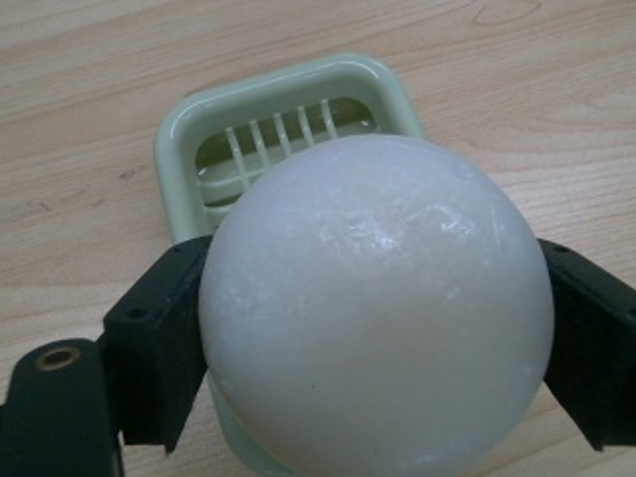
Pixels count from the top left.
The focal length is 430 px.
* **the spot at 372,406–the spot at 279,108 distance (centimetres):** 11.2
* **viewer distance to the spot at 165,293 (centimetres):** 7.4
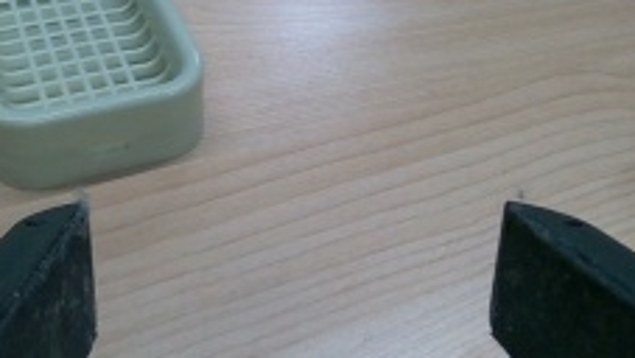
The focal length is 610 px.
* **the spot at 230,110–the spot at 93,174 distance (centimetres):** 6.8
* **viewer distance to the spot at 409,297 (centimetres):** 21.9
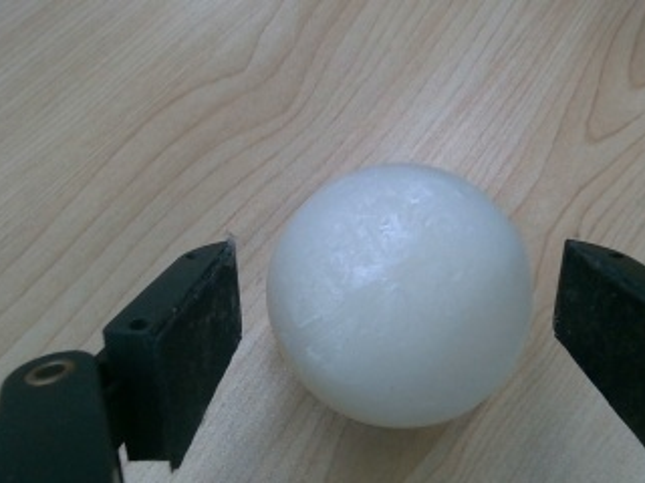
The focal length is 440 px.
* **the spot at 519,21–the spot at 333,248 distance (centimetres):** 12.4
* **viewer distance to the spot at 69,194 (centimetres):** 15.8
